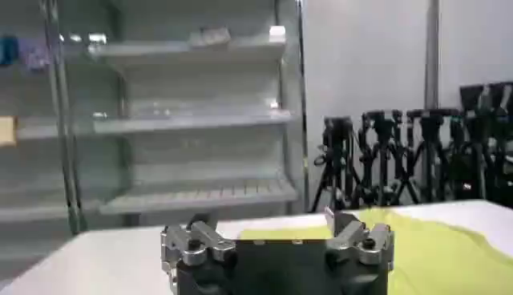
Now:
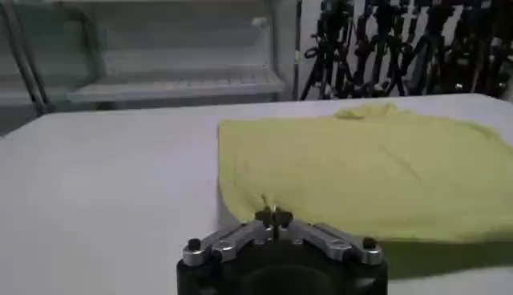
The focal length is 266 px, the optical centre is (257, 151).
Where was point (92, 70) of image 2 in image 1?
[123, 183]
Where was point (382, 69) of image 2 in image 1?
[389, 172]
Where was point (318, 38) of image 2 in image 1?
[325, 149]
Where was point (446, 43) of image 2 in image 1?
[444, 147]
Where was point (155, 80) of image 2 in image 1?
[178, 191]
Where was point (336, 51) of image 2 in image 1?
[342, 159]
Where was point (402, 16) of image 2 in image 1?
[398, 126]
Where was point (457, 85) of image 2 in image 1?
[464, 185]
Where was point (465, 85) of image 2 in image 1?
[473, 184]
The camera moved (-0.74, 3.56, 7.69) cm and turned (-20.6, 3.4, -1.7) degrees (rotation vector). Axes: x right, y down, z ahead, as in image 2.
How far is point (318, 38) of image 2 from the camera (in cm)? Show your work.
Same point in image 1: (325, 149)
Lens distortion: small
With the camera's turn undone = (325, 149) rotated by (20.6, -3.4, 1.7) degrees = (314, 51)
Disparity in y = 51 - 38 = 13 px
Pixels from centre = 51 - 151 = -100 px
Depth = (focal length × move down - pixels from centre × move ahead) / disparity = (266 × 3.56 - (-100) × 7.69) / 13 = (946.96 - (-769)) / 13 = 1715.96 / 13 = 132.0 cm
